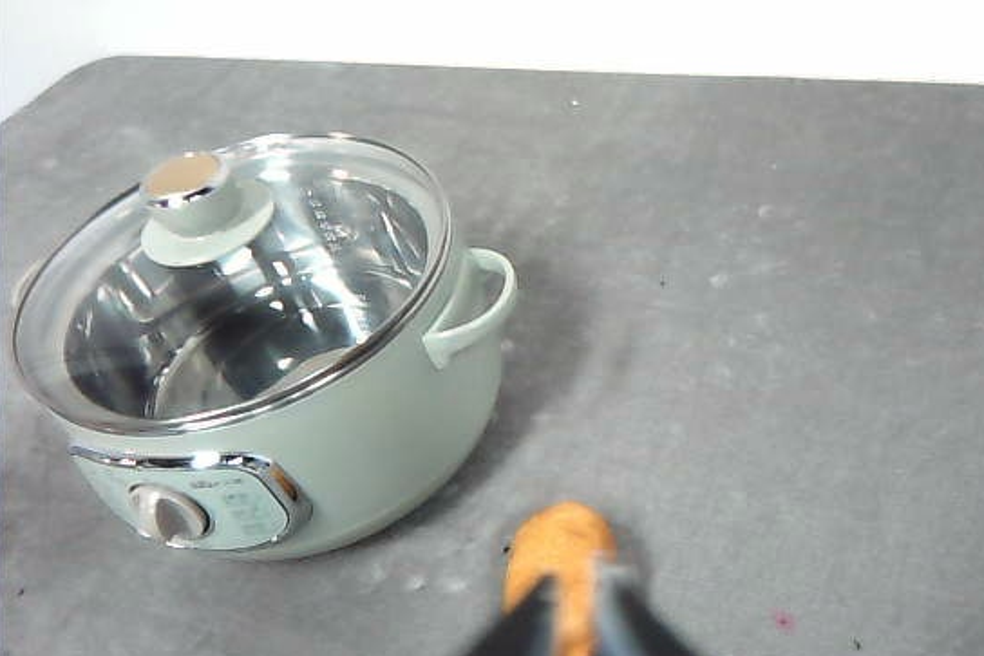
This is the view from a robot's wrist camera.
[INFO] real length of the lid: 9 inches.
